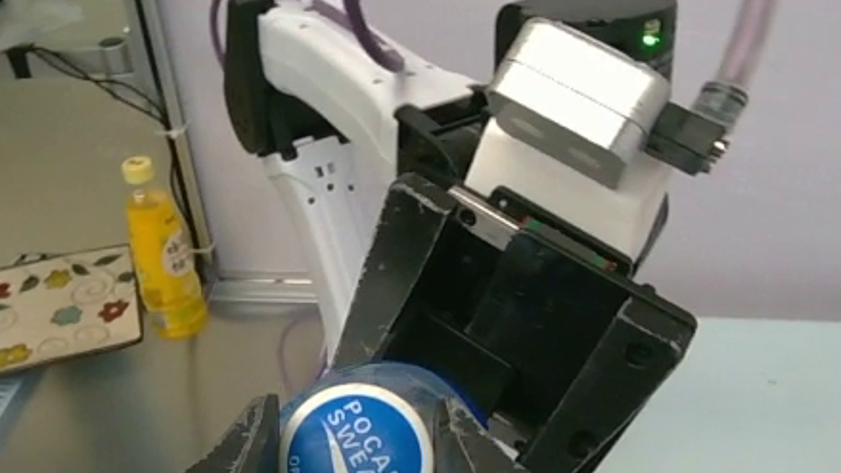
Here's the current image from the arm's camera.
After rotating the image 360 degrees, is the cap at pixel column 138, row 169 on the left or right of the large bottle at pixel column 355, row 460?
Left.
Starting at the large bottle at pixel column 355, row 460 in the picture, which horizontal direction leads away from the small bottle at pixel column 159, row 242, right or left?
Right.
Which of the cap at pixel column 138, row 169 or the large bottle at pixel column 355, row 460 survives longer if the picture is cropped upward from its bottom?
The cap.
